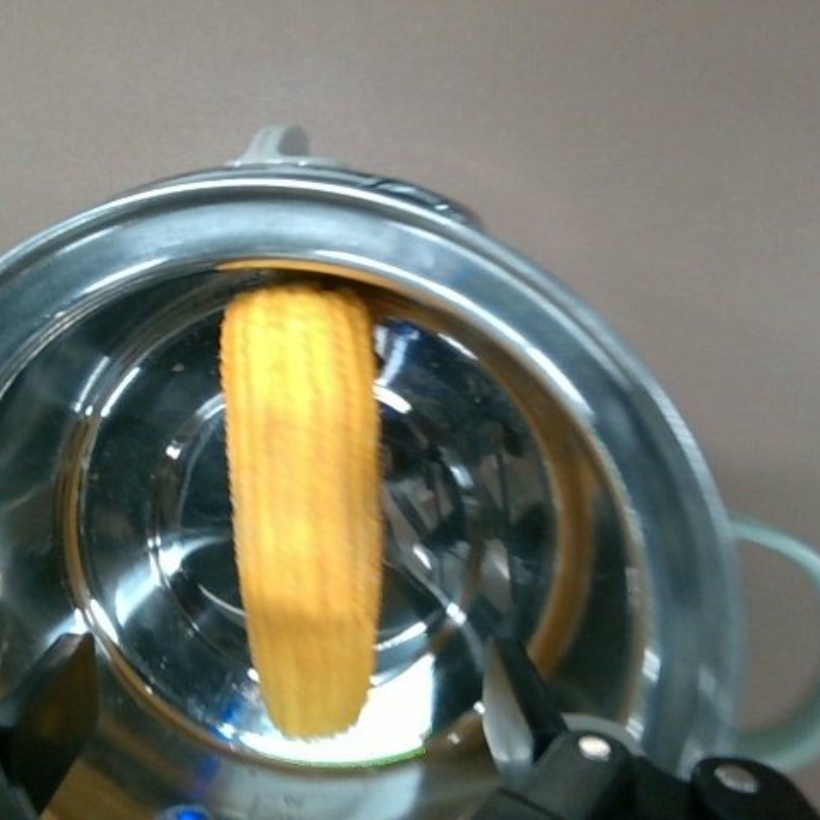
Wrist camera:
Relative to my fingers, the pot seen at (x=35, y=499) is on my left.
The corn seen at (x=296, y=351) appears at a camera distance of 0.163m.
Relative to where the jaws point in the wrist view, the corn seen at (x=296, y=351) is 0.074m up.
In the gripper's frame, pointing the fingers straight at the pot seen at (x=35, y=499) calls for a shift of 0.091m left and 0.024m up.
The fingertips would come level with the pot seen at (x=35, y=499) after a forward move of 0.061m.
